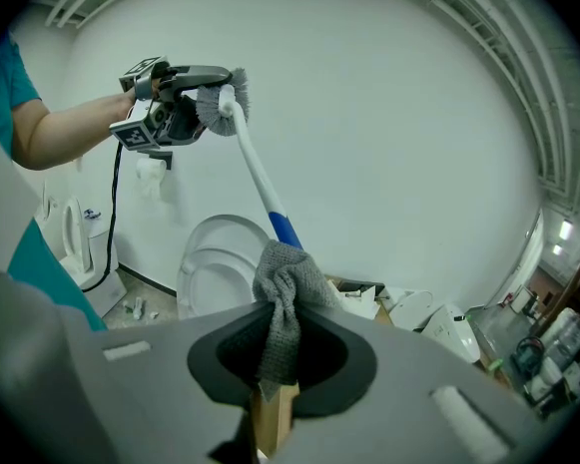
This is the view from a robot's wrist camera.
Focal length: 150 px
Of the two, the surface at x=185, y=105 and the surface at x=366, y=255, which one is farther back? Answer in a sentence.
The surface at x=366, y=255 is further away.
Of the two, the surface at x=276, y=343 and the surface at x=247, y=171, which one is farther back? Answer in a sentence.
The surface at x=247, y=171 is further away.
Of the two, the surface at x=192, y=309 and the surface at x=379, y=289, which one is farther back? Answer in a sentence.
The surface at x=379, y=289 is further away.
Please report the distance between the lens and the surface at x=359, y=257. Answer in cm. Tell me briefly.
About 74.4 centimetres from the camera.
